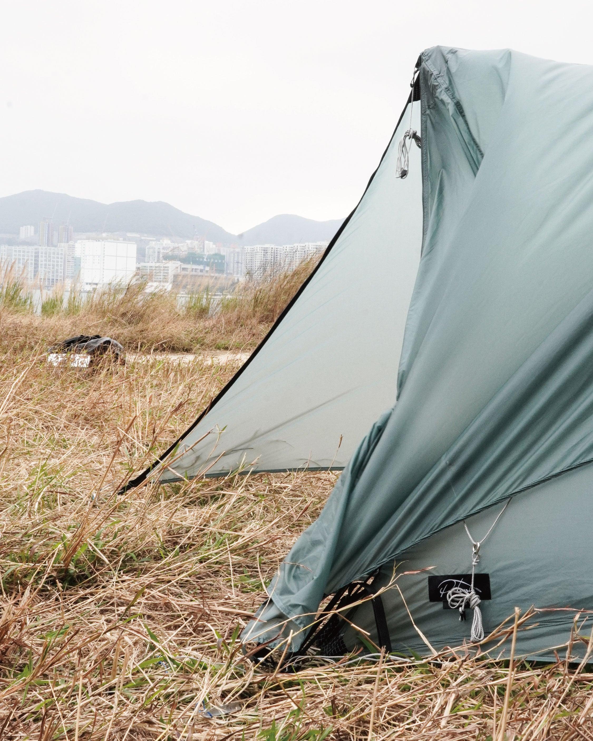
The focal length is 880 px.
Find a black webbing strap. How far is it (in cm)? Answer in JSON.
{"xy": [379, 619], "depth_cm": 158.5}
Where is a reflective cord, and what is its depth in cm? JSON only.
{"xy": [471, 595], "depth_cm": 155.0}
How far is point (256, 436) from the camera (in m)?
2.148
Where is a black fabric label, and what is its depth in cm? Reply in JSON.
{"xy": [457, 581], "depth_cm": 156.2}
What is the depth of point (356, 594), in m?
1.611
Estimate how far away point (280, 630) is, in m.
1.554
